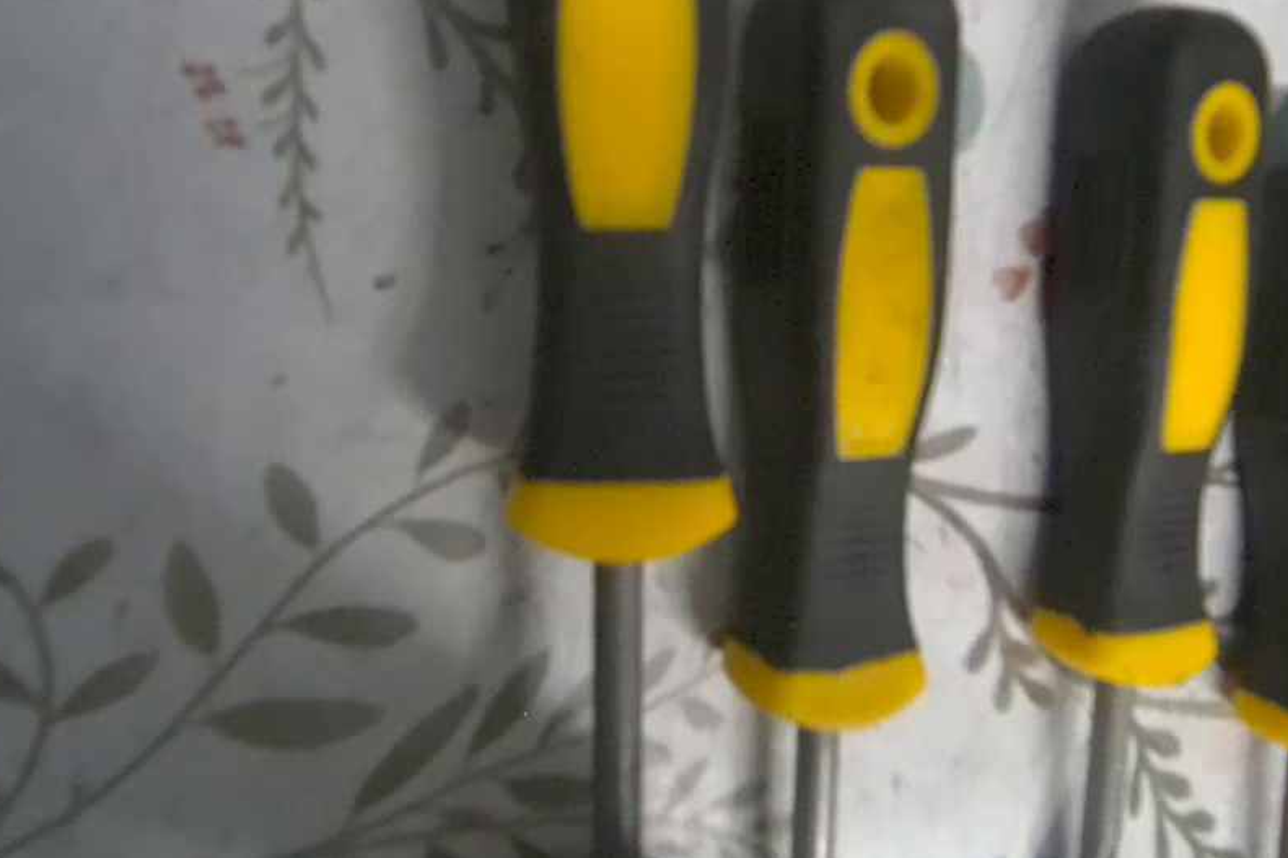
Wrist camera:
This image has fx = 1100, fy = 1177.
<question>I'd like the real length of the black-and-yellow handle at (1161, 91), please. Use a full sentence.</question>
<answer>Measured along its longest side, the black-and-yellow handle at (1161, 91) is about 6.0 centimeters.</answer>
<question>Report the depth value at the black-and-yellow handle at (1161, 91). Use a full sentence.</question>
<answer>From the viewpoint of this photo, the black-and-yellow handle at (1161, 91) is 9.9 centimeters away.</answer>
